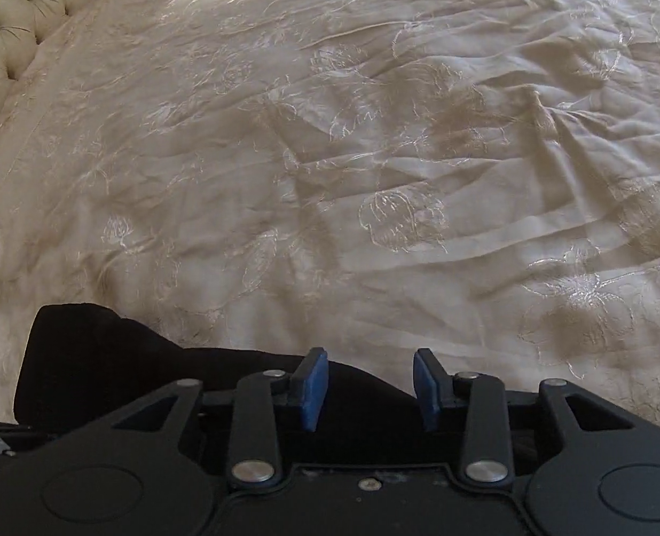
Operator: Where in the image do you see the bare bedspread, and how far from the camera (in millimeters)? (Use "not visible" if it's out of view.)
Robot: column 414, row 150, 269 mm
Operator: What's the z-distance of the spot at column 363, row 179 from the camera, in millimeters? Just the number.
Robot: 275
